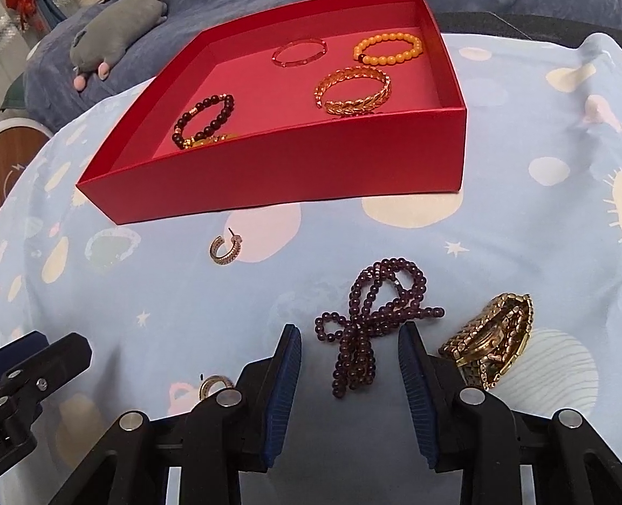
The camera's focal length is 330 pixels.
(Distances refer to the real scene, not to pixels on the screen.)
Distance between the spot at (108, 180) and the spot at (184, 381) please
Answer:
Approx. 12.8 centimetres
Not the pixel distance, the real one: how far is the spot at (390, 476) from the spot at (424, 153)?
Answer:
Approx. 13.1 centimetres
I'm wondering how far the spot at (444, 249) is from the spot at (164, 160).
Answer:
Approx. 14.5 centimetres
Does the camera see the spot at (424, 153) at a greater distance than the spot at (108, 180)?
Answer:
No
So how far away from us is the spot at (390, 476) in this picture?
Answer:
Approx. 9.6 centimetres
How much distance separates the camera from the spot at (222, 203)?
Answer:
Approx. 18.7 centimetres
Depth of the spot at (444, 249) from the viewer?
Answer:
Approx. 13.9 centimetres
